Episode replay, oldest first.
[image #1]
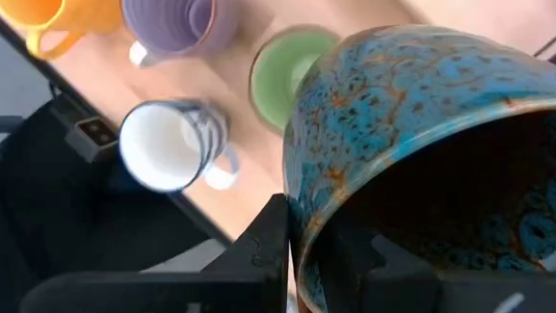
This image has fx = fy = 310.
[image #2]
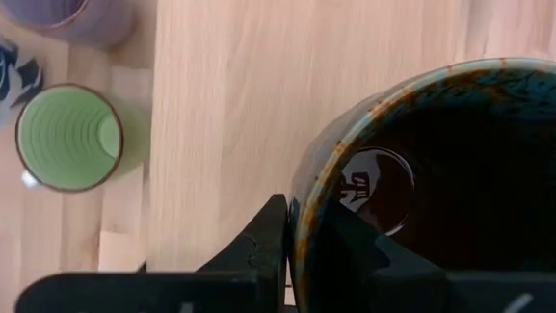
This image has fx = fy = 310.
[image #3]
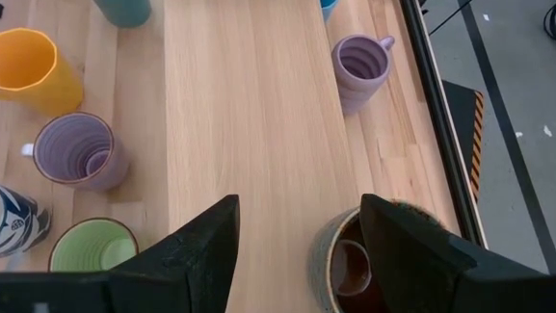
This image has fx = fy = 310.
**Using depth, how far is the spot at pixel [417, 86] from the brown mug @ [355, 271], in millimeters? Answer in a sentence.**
They're about 389mm apart.

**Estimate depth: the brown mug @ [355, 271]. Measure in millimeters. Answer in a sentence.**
The brown mug @ [355, 271] sits about 310mm away.

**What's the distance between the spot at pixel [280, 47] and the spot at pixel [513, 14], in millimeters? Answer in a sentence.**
I get 2134mm.

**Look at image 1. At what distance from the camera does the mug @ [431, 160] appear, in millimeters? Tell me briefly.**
Looks like 158mm.

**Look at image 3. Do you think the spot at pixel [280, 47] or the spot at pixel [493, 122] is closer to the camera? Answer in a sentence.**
The spot at pixel [280, 47] is closest.

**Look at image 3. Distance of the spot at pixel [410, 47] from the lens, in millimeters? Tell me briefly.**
Somewhere near 589mm.

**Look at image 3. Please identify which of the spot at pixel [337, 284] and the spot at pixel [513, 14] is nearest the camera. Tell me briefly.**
Looks like the spot at pixel [337, 284].

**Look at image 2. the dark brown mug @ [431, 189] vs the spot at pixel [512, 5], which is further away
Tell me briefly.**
Looks like the spot at pixel [512, 5].

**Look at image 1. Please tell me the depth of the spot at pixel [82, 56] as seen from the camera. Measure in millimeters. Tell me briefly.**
388mm or so.

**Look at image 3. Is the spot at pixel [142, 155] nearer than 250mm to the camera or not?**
no

